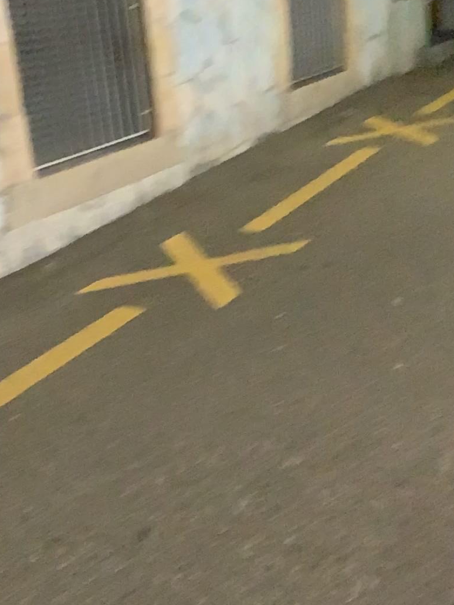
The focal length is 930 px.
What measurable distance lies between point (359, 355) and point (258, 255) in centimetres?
134

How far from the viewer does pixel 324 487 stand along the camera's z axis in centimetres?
265

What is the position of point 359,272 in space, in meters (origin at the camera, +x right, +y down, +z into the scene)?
(0.60, -0.14, 4.31)

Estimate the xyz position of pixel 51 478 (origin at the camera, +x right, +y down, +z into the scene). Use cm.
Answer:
(-53, 54, 280)

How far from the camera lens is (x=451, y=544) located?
2.36 m

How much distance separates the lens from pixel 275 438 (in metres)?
2.93

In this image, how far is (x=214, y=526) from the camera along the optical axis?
2.49m

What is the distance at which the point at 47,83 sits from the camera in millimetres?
4845

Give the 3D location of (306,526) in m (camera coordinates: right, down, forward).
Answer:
(0.21, 0.60, 2.48)

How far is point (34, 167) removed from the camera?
4812 mm

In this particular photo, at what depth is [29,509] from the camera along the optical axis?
264 centimetres

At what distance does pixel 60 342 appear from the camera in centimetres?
384

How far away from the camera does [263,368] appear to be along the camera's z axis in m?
3.41
